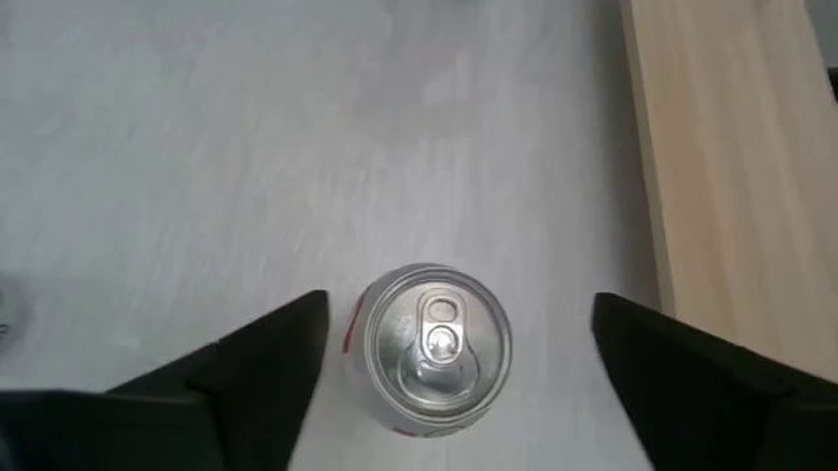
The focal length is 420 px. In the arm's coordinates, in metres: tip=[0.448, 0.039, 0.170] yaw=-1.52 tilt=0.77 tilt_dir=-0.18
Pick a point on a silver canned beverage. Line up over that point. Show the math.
Silver canned beverage: pixel (432, 343)
Where the gripper would land: (428, 335)
Error right in the image ≈ 0.001 m
Error up in the image ≈ -0.003 m
Image right, in the arm's axes = (cos(yaw), sin(yaw)) = (cos(-1.52), sin(-1.52)) = (0.051, -0.999)
Image up, in the arm's axes = (-sin(yaw), cos(yaw)) = (0.999, 0.051)
Move = error right × image right + error up × image up = 0.001 × (0.051, -0.999) + (-0.003) × (0.999, 0.051) = (-0.003, -0.001) m
Goal = tip + move = (0.448, 0.039) + (-0.003, -0.001) = (0.445, 0.038) m
Distance to move = √((-0.003)² + (-0.001)²) = 0.003 m
Lined up to begin with (within 0.02 m)? 0.003 < 0.02, so yes
